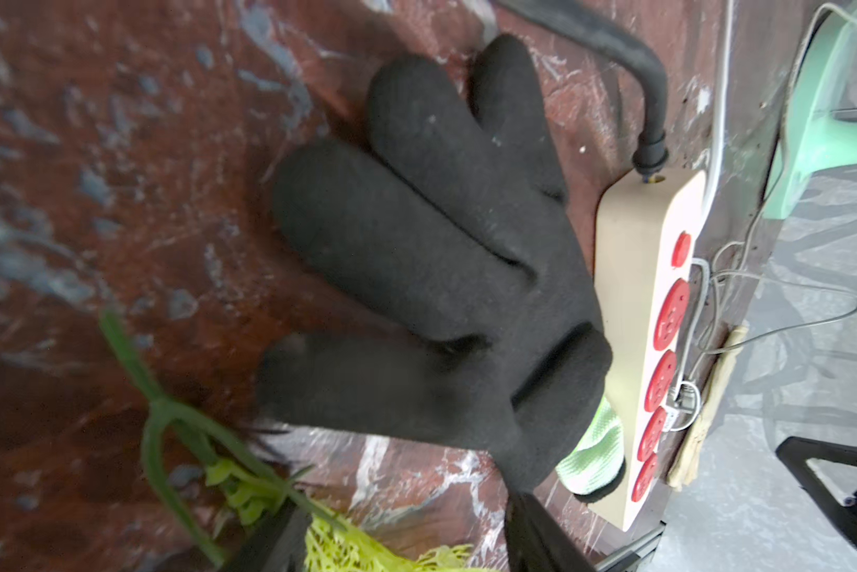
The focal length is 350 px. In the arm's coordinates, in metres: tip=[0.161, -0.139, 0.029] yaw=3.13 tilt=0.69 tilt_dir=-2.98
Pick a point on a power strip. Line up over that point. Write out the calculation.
Power strip: pixel (634, 262)
Where the gripper would land: (360, 462)
Gap right in the image ≈ 0.137 m
Gap up in the image ≈ 0.044 m
Image right, in the arm's axes = (cos(yaw), sin(yaw)) = (cos(3.13), sin(3.13)) = (-1.000, 0.012)
Image up, in the arm's axes = (-sin(yaw), cos(yaw)) = (-0.012, -1.000)
Move = gap right × image right + gap up × image up = 0.137 × (-1.000, 0.012) + 0.044 × (-0.012, -1.000) = (-0.138, -0.042) m
New position = tip + move = (0.161, -0.139) + (-0.138, -0.042) = (0.023, -0.181) m
Length of the move = √((-0.138)² + (-0.042)²) = 0.144 m
Lined up before moving (within 0.02 m)? 0.144 ≥ 0.02, so no
